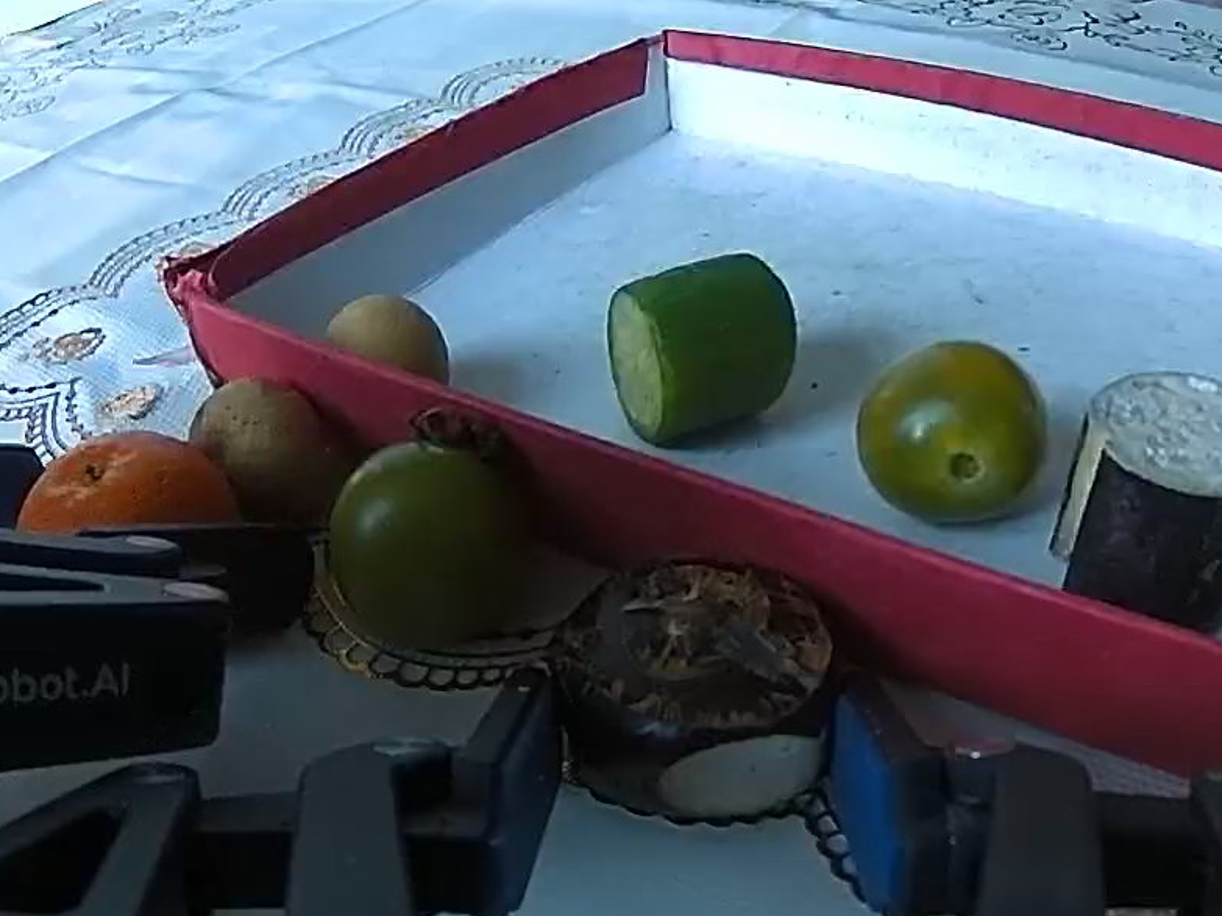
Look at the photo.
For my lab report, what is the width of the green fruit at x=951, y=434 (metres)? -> 0.03 m
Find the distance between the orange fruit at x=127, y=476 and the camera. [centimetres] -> 18 cm
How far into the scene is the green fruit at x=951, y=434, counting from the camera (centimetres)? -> 19 cm
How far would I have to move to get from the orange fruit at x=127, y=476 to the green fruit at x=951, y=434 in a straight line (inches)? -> 5 in
